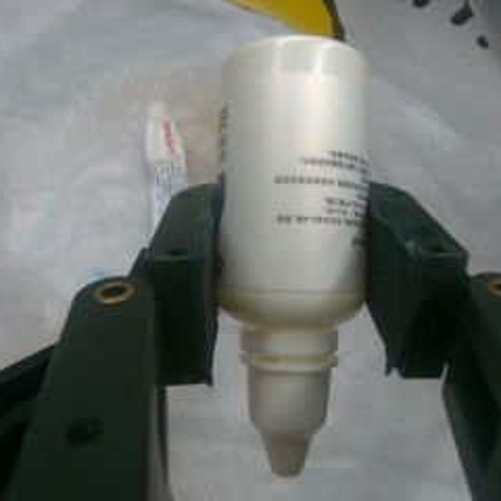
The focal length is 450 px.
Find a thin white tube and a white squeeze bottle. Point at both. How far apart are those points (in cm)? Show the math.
Thin white tube: at (165, 157), depth ≈ 24.8 cm
White squeeze bottle: at (295, 176), depth ≈ 8.8 cm
Offset in the image plane ≈ 7.0 cm
Depth offset = 24.8 - 8.8 = 16.0 cm
Total distance = sqrt(offset in the image plane^2 + depth offset^2) = sqrt(7.0^2 + 16.0^2) = 17.5 cm
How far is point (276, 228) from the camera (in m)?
0.090
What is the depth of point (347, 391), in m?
0.200
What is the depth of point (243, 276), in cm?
9.5
